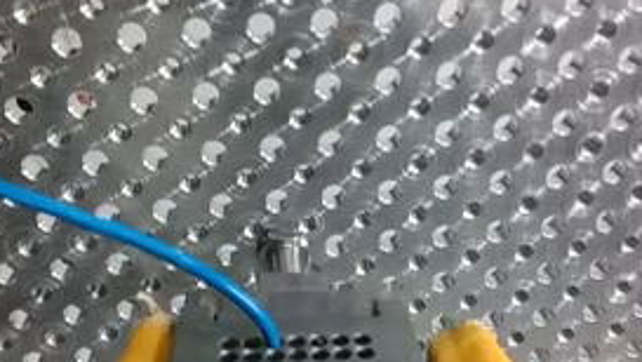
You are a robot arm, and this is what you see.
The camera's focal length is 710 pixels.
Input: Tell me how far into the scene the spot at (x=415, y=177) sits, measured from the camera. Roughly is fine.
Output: In camera coordinates, the spot at (x=415, y=177) has a depth of 25 centimetres.
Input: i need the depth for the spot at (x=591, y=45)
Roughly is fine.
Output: The depth at the spot at (x=591, y=45) is 24 centimetres.
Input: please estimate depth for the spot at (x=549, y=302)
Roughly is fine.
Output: From the viewpoint of this photo, the spot at (x=549, y=302) is 28 centimetres away.
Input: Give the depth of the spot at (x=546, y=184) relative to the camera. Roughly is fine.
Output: Relative to the camera, the spot at (x=546, y=184) sits at a depth of 25 centimetres.
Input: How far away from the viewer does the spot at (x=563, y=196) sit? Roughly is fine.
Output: Looking through the camera, the spot at (x=563, y=196) is about 26 centimetres away.
